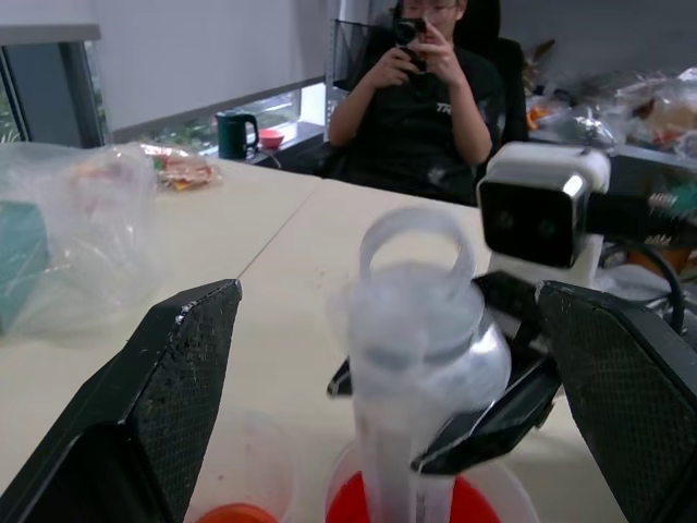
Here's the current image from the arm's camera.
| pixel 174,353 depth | 0.069 m |
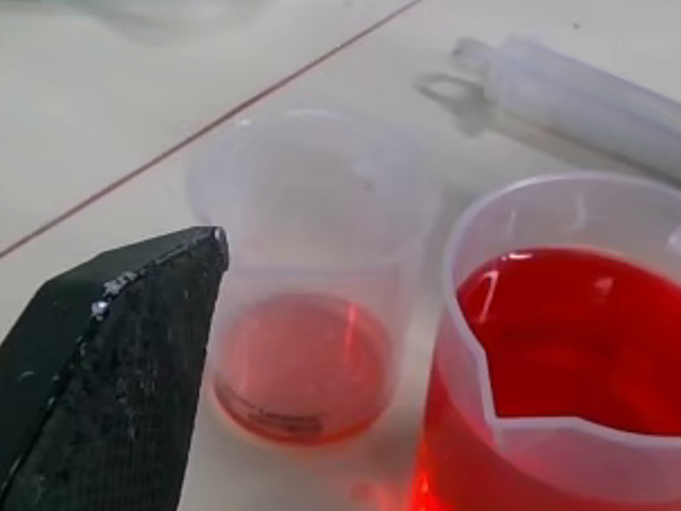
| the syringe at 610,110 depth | 0.404 m |
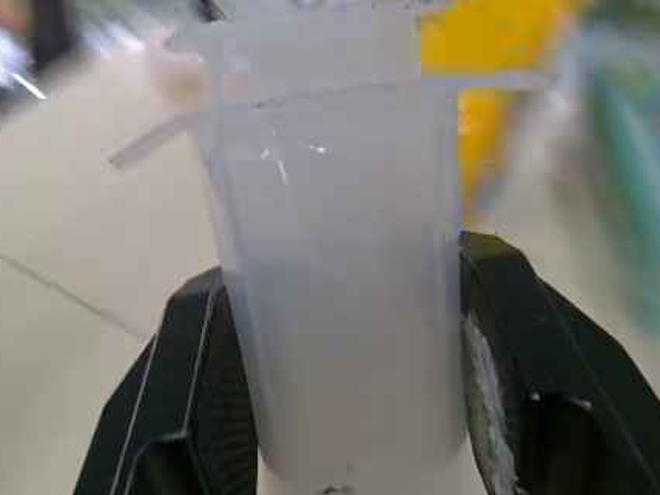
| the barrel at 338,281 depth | 0.079 m |
